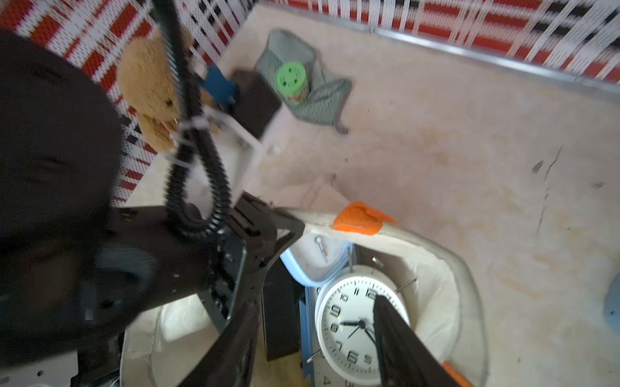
What is the true 3D distance from the grey-green cloth near x=322, y=97 to the green-lidded jar near x=291, y=80 in centimeters? Leave out the unit.
7.1
What is the true 3D distance from pixel x=105, y=73 to pixel x=550, y=280 in centimeters? Leave out the unit.
86.7
What is the true 3D distance from pixel x=191, y=222 to pixel x=385, y=351 in centimeters? Leave out the unit.
11.6
What is the true 3D distance from pixel x=363, y=174 to pixel x=463, y=216 in centimeters? Leave out the unit.
17.9
What's the depth of the grey-green cloth near x=322, y=97 in this frame in centimeters? Leave out the unit.
47.0
Let me know how far beyond pixel x=408, y=372 pixel x=105, y=73 sits along the viewing direction. In centimeters, please. Leave out the unit.
38.8
Estimate how far from the lens the green-lidded jar near x=291, y=80 is. In centimeters, please. Leave out the unit.
45.1
Give the depth of pixel x=363, y=174 relative to the camera. In centimeters, please. Leave out the unit.
42.0
